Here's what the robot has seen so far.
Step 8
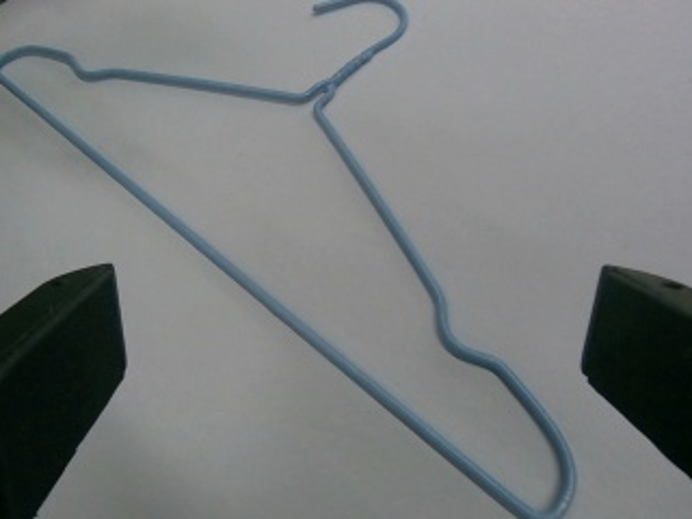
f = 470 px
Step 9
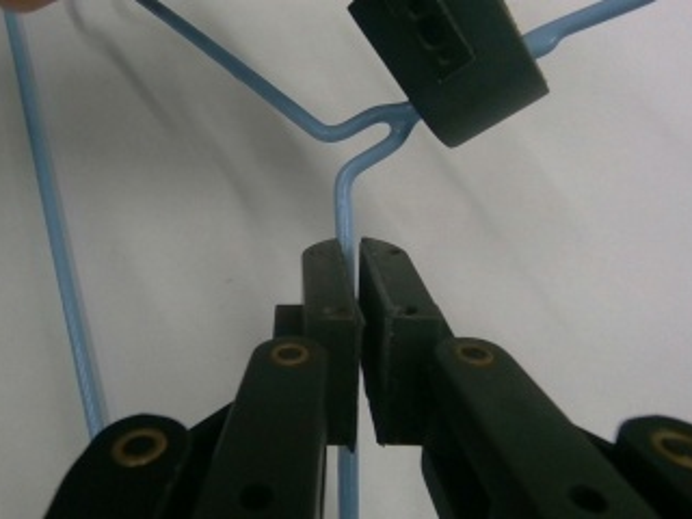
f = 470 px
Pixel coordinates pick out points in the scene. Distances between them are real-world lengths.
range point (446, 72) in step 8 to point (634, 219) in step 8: 12.5 centimeters
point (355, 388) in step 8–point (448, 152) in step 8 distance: 12.9 centimeters
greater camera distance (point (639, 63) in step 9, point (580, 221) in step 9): point (639, 63) in step 9
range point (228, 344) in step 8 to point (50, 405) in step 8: 14.0 centimeters
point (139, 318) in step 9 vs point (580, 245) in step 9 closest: point (139, 318) in step 9
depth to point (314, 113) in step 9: 18.5 centimeters
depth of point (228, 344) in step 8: 20.3 centimeters
